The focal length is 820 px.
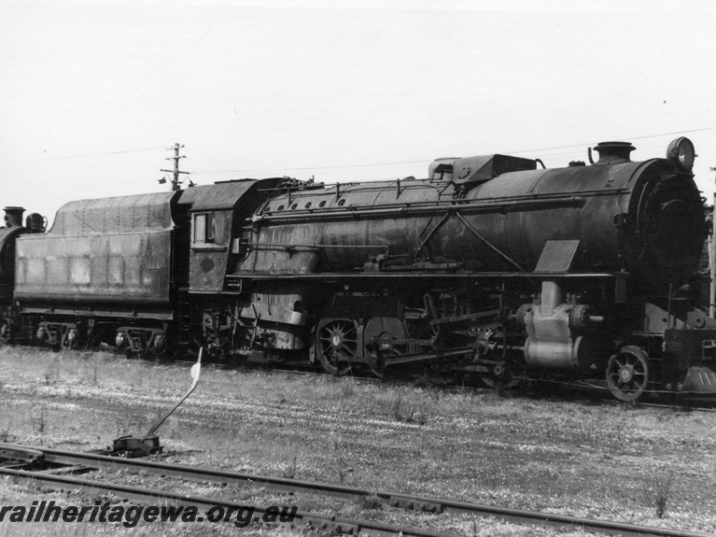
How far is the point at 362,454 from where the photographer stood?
9.23 meters

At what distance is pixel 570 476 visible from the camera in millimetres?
8223

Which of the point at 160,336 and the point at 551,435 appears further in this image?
the point at 160,336

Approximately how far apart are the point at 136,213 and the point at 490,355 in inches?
405

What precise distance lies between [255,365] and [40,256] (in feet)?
25.1

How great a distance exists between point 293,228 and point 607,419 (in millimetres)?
7962

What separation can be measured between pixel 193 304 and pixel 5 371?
4.31 metres

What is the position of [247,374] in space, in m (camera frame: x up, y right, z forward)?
(-2.21, -2.30, 17.12)

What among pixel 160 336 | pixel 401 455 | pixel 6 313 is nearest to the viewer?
pixel 401 455

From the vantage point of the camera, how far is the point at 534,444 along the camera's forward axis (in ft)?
32.6

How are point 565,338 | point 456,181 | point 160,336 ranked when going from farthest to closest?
point 160,336, point 456,181, point 565,338

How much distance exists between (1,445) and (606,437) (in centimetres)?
718

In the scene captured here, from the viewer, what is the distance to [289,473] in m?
8.14

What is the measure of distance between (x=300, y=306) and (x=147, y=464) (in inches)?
340

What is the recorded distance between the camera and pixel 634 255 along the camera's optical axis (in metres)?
12.3

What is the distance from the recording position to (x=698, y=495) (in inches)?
296

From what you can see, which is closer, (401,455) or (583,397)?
(401,455)

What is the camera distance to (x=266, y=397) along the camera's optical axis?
13899 millimetres

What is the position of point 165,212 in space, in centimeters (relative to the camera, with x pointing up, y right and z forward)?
(133, -457, 1945)

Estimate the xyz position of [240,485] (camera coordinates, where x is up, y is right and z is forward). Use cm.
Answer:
(-201, -109, 760)

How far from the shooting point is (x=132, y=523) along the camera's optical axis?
6.43 meters

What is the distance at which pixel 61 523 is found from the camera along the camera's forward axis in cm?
643

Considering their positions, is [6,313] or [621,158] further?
[6,313]
